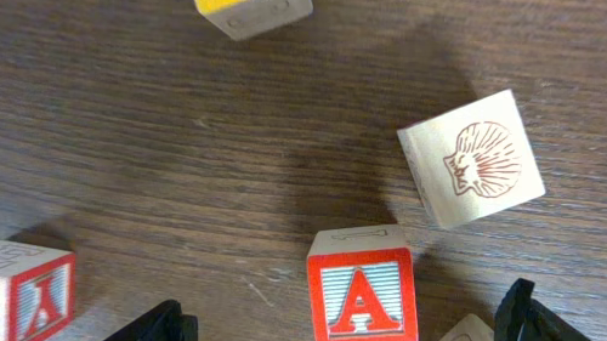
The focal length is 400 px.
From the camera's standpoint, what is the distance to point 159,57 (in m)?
0.150

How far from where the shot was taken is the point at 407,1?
0.136m

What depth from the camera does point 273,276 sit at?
0.149 metres

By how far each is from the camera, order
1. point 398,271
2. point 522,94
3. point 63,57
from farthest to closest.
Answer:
point 63,57 → point 522,94 → point 398,271

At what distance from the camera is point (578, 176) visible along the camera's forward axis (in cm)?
13.2

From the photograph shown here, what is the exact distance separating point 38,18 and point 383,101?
134mm

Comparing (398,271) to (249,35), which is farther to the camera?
(249,35)

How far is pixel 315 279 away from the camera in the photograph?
0.374ft

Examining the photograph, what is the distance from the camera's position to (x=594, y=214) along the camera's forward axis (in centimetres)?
13.2

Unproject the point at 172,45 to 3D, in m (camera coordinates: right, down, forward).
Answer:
(-0.048, -0.046, 0.149)

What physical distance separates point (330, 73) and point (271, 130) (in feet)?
0.098

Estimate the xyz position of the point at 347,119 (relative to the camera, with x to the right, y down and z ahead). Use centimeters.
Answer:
(1.6, -1.8, 14.2)

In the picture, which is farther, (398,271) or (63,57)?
(63,57)

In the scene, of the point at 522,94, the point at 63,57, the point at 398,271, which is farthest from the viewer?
the point at 63,57

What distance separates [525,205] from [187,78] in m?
0.131

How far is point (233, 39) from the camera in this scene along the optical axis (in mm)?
143

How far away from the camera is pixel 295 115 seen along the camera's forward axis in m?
0.144

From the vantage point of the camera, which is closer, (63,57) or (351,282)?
(351,282)

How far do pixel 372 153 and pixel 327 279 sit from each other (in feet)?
0.165

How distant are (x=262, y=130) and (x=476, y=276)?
0.094 meters

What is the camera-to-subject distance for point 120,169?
0.155 metres

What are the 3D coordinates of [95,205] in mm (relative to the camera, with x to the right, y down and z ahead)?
(-81, 14, 158)

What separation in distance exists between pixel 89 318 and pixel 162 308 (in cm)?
10.1
